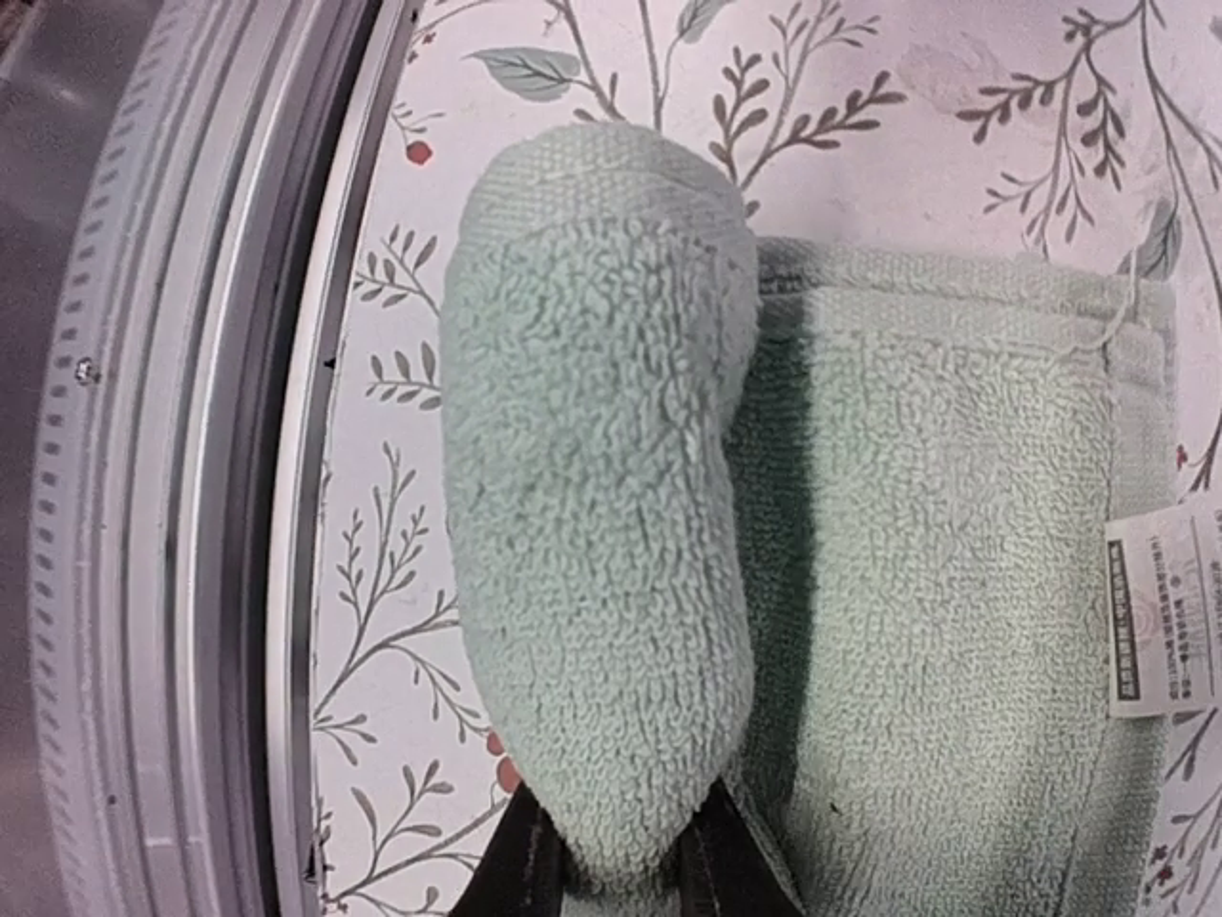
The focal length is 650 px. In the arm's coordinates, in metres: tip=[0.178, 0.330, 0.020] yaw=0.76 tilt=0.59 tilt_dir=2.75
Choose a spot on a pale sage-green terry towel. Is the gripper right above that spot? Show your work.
Pale sage-green terry towel: pixel (594, 497)
Where the gripper would land: (647, 749)
Offset right in the picture ≈ 0.005 m (measured in the arm's xy plane; from this camera angle, the point appears left of the landing spot)
Offset up in the picture ≈ 0.045 m
Picture right, in the arm's axes = (cos(yaw), sin(yaw)) = (cos(0.76), sin(0.76)) = (0.725, 0.689)
Picture up, in the arm's axes = (-sin(yaw), cos(yaw)) = (-0.689, 0.725)
Move = offset right × picture right + offset up × picture up = 0.005 × (0.725, 0.689) + 0.045 × (-0.689, 0.725) = (-0.027, 0.036) m
New position = tip + move = (0.178, 0.330) + (-0.027, 0.036) = (0.151, 0.366) m
Length of the move = √((-0.027)² + 0.036²) = 0.045 m
Lined up (within 0.02 m)? 0.045 ≥ 0.02, so no
